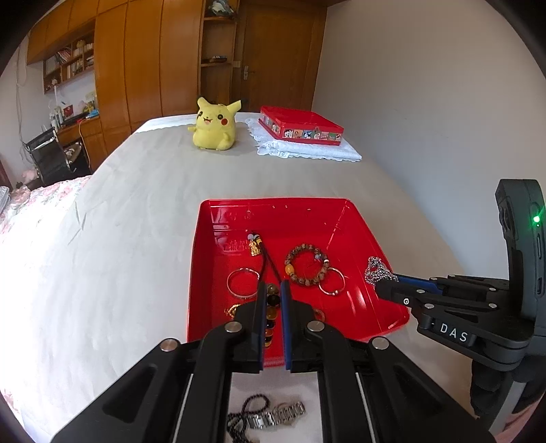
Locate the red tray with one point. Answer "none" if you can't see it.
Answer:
<362, 225>
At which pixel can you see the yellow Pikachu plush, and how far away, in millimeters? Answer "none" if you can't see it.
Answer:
<215, 124>, 511 mm
